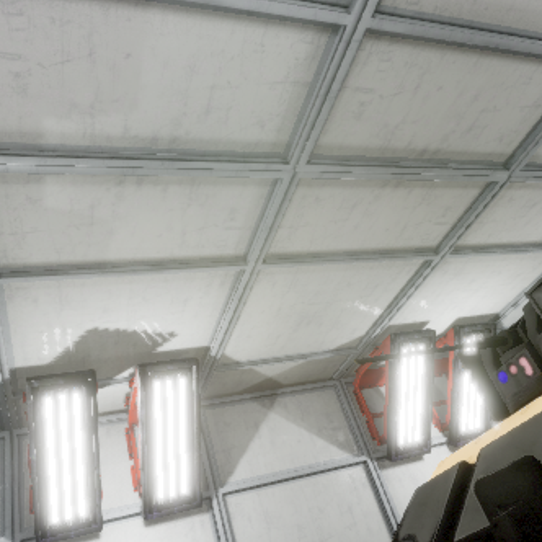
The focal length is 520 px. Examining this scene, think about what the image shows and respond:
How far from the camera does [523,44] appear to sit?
3275 mm

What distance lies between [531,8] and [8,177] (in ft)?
10.6

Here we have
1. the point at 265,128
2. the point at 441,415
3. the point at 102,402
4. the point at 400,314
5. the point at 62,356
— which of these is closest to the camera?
the point at 265,128

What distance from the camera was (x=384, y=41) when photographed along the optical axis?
119 inches

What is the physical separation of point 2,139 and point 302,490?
494 cm

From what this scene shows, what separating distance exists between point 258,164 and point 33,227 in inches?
59.9

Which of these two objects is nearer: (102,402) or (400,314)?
(102,402)

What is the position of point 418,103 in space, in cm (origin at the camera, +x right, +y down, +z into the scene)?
(98, -111, 349)

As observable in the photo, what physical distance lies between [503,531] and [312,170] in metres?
2.70

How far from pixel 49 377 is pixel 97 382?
22.3 inches

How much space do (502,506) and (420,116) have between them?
9.29 feet

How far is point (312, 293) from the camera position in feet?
16.8

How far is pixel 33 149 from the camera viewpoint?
2894 millimetres

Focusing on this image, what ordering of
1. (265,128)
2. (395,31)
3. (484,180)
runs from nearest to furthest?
(395,31) < (265,128) < (484,180)

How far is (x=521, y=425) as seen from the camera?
2.30 metres

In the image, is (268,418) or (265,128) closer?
(265,128)

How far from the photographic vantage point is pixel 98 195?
330 cm

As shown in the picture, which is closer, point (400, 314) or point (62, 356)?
point (62, 356)

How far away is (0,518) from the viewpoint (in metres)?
4.99

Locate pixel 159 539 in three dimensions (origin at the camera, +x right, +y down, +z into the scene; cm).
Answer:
(-114, 272, 528)

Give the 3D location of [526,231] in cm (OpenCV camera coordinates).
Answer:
(260, -41, 537)

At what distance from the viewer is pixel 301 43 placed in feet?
9.39

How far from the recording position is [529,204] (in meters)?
4.97
